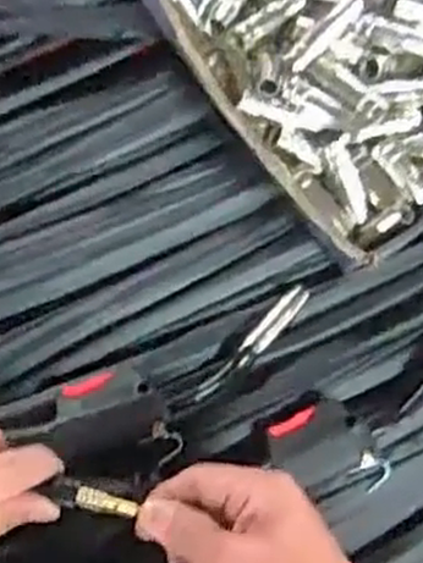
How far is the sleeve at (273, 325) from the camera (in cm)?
59.5
